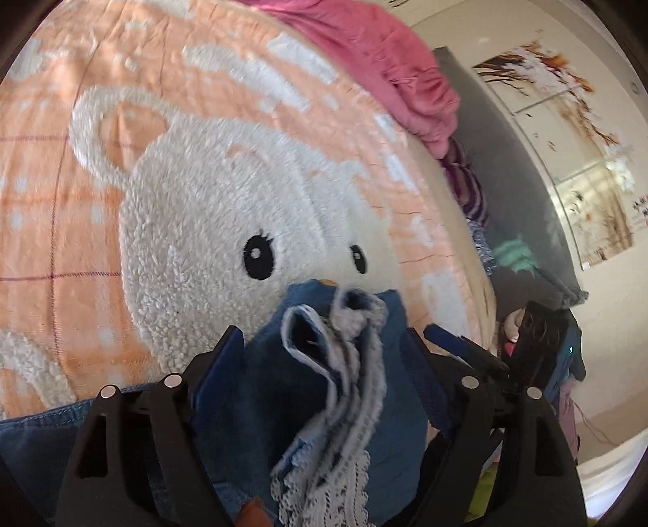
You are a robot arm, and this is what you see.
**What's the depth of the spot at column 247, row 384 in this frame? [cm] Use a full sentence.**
The distance between the lens and the spot at column 247, row 384 is 11.1 centimetres.

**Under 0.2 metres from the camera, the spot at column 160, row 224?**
Yes

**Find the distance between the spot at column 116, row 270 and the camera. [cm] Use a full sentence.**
Seen from the camera, the spot at column 116, row 270 lies at a depth of 8.9 centimetres.

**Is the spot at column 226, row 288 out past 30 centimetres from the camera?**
No

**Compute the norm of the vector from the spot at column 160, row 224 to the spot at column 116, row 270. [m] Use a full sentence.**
The vector from the spot at column 160, row 224 to the spot at column 116, row 270 has a length of 0.037 metres.

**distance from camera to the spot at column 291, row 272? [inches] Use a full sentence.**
Looking through the camera, the spot at column 291, row 272 is about 7.0 inches away.

